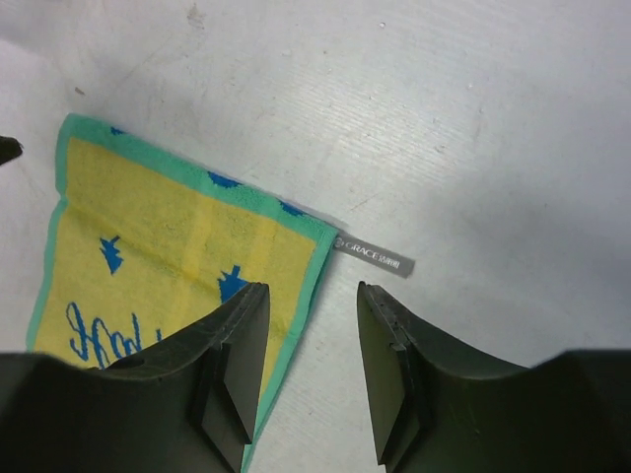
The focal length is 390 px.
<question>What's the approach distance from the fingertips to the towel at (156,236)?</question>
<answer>Approximately 0.122m.</answer>
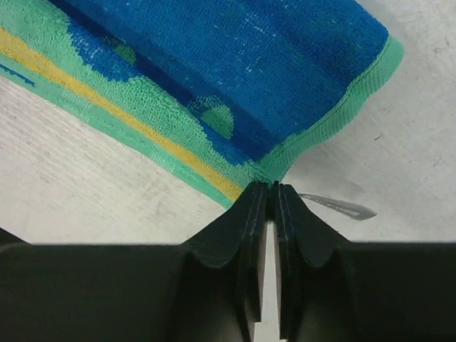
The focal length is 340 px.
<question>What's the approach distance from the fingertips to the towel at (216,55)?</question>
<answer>Approximately 0.044m.</answer>
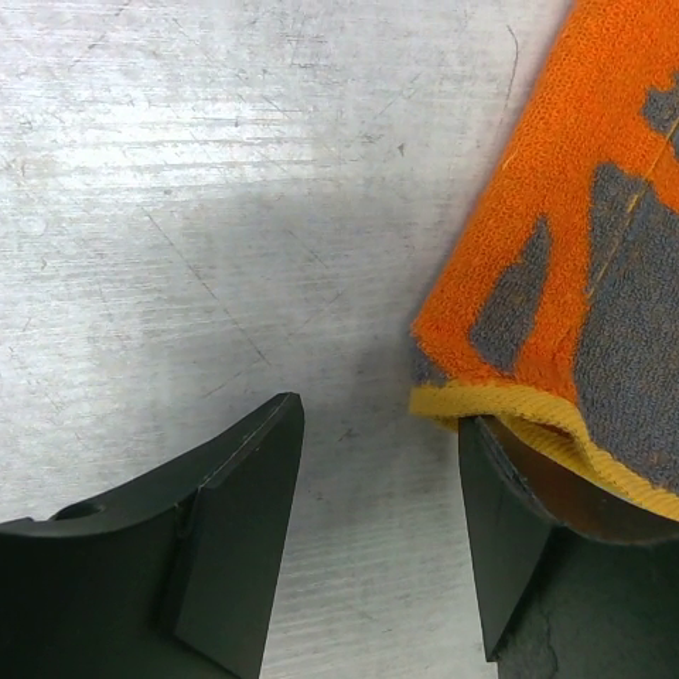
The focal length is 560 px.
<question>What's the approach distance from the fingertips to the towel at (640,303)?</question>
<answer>Approximately 0.028m.</answer>
